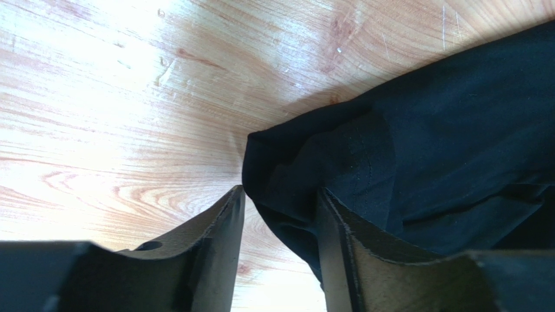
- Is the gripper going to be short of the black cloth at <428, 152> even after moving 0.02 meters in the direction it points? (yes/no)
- yes
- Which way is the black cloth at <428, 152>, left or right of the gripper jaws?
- right
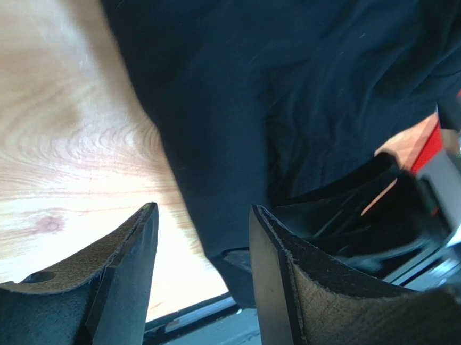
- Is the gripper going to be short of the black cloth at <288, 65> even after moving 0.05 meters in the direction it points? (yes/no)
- yes
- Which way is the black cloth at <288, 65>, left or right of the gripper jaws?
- right
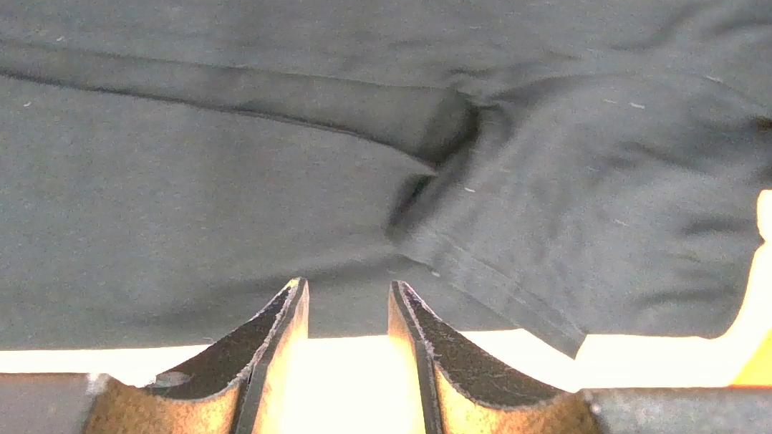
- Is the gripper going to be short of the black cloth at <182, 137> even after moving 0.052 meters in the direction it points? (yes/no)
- yes
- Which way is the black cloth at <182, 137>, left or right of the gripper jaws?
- left
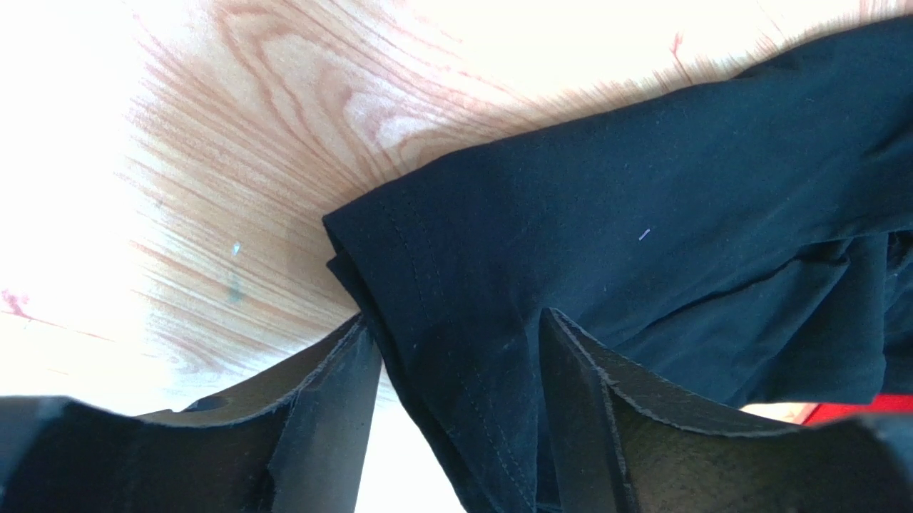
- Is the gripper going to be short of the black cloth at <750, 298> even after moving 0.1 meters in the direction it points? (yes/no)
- no
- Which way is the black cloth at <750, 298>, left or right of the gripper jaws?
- right
